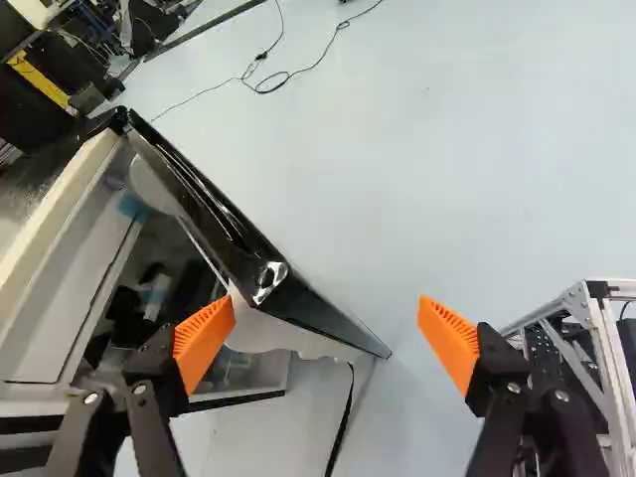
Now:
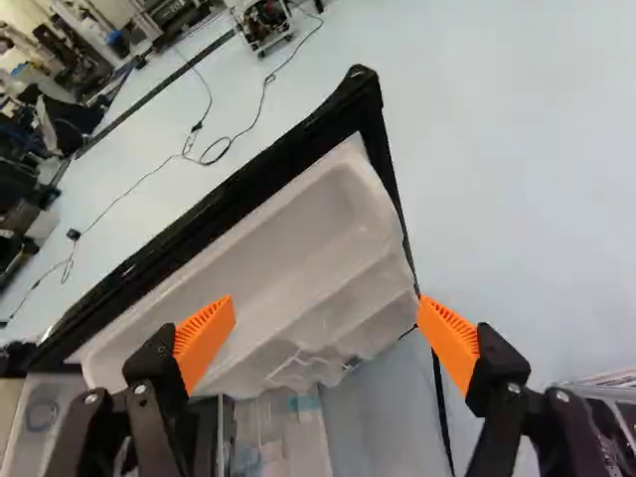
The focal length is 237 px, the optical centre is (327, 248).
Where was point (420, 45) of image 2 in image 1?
[501, 26]
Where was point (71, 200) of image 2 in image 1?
[132, 98]
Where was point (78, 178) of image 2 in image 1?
[142, 80]
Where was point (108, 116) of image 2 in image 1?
[183, 28]
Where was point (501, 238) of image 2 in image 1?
[499, 218]
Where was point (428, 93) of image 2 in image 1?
[490, 75]
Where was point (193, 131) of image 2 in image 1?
[257, 59]
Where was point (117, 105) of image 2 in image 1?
[193, 19]
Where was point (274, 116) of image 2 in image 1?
[336, 62]
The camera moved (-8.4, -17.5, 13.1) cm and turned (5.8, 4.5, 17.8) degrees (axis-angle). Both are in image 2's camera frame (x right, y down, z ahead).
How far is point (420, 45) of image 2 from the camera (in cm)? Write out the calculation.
Match in image 1: (501, 26)
Lens distortion: too large to triangulate
Depth by eye ≈ 152.4 cm
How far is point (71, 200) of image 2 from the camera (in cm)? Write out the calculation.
Match in image 1: (132, 98)
Lens distortion: too large to triangulate
Depth by eye ≈ 281.7 cm
